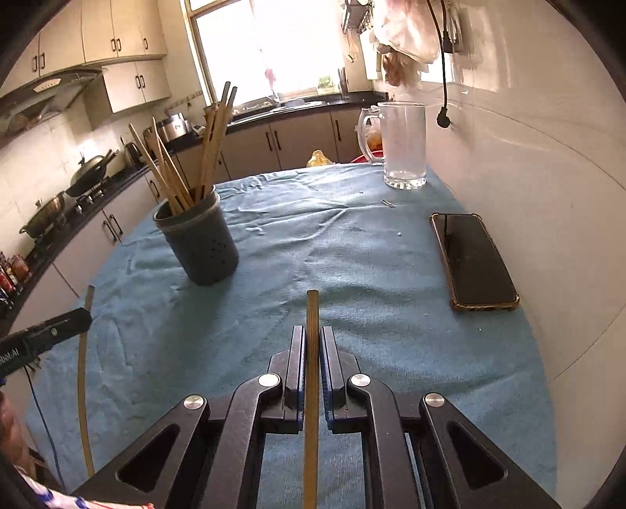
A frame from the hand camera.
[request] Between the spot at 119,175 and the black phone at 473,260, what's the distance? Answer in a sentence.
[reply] As the crow flies, the spot at 119,175 to the black phone at 473,260 is 200.7 cm.
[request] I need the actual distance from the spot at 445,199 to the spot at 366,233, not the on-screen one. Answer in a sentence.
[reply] The vector from the spot at 445,199 to the spot at 366,233 has a length of 16.8 cm.
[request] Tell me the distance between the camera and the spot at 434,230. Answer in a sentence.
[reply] The camera's distance to the spot at 434,230 comes out to 27.8 cm.
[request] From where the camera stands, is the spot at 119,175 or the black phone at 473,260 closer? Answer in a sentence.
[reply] Weighing the spot at 119,175 against the black phone at 473,260 for camera distance, the nearer is the black phone at 473,260.
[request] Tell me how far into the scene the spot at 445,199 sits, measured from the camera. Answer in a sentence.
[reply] The depth of the spot at 445,199 is 33.6 cm.
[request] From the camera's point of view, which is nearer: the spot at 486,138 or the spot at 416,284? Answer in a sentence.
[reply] Of the spot at 486,138 and the spot at 416,284, the camera is closer to the spot at 416,284.
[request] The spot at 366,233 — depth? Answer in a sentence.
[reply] Looking through the camera, the spot at 366,233 is about 30.2 cm away.
